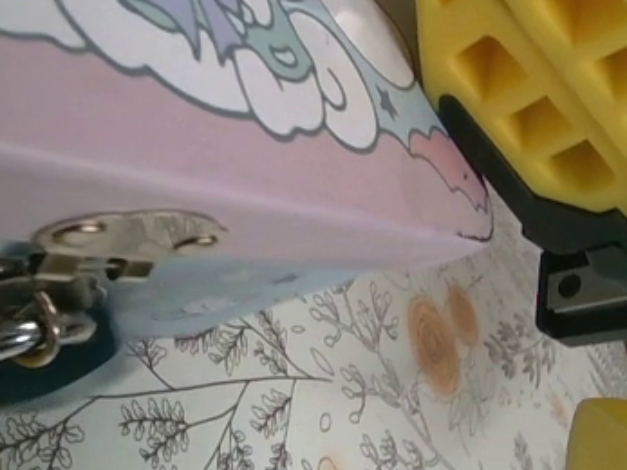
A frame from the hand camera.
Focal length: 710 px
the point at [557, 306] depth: 16.7cm.
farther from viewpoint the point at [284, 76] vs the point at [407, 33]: The point at [407, 33].
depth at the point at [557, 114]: 11.9cm.
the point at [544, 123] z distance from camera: 12.1cm.
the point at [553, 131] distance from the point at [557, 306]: 6.0cm.
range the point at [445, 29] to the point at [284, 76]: 4.4cm.
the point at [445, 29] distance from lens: 11.6cm.
